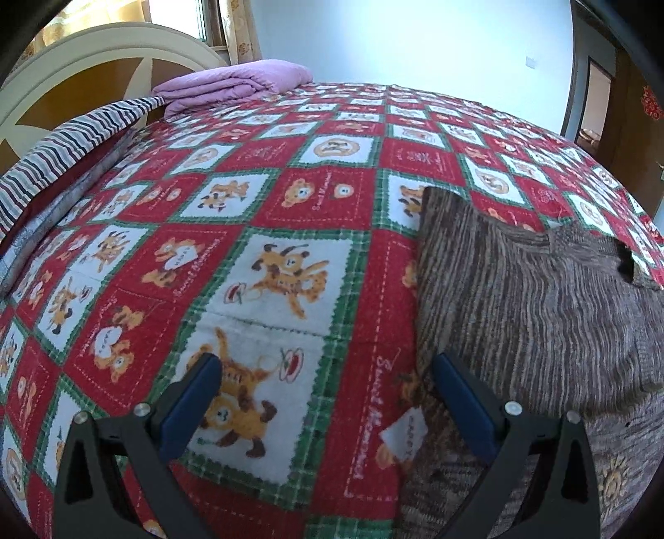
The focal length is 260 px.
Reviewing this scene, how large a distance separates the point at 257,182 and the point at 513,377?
0.256 meters

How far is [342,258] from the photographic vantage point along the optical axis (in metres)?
0.156

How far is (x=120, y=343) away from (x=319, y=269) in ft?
0.454

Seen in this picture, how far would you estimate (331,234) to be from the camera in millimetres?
173

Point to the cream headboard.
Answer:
(96, 49)

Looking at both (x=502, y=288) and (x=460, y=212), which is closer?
(x=502, y=288)

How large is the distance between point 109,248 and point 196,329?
0.162 metres

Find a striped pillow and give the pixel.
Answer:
(62,153)

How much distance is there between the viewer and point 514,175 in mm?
256

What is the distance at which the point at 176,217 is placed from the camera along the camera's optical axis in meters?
0.206

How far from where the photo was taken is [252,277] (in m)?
0.150

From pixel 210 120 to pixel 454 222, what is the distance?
588mm

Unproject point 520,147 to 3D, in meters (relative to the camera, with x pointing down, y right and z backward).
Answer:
(-0.273, 0.398, -0.344)

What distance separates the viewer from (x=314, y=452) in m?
0.086

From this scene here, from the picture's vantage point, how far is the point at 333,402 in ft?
0.329

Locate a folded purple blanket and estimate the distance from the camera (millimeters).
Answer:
(236, 83), 569 millimeters

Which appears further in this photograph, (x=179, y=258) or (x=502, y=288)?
(x=179, y=258)

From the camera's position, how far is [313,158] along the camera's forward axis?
251mm

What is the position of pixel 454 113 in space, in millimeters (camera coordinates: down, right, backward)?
(-413, 317, -458)
